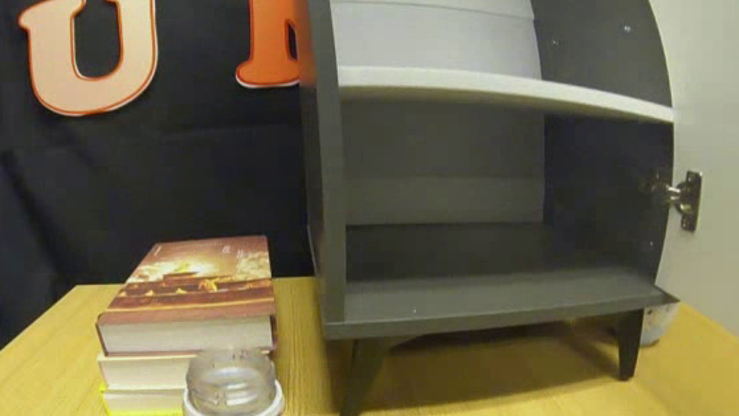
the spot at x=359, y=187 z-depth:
56.0 centimetres
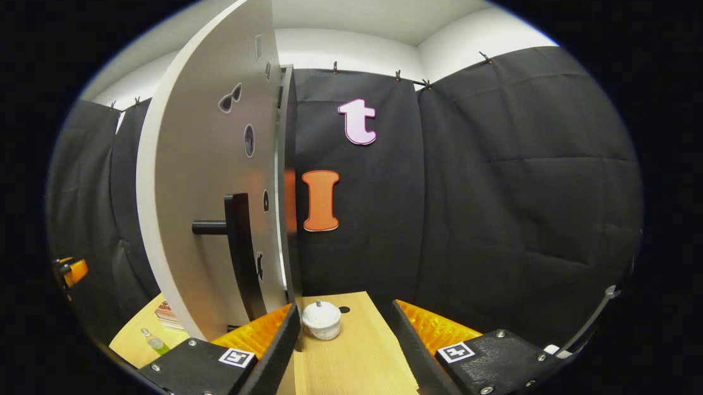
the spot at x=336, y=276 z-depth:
103.5 centimetres
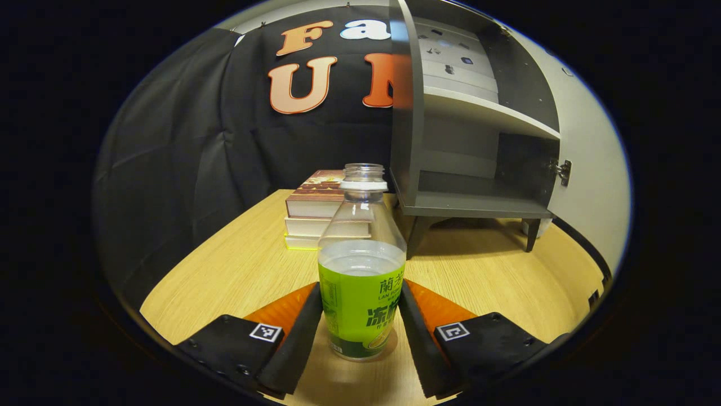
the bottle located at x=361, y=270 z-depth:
9.8 centimetres
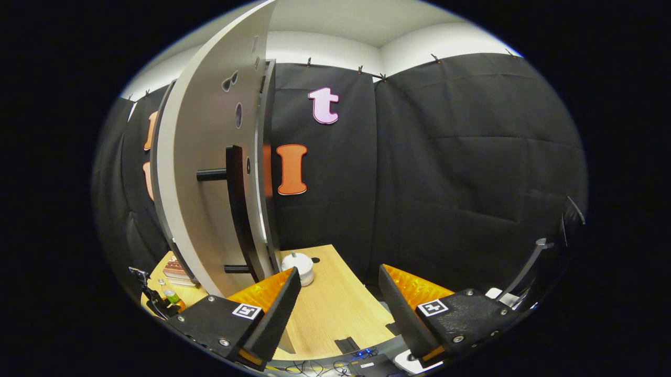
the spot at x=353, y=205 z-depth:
115.2 centimetres
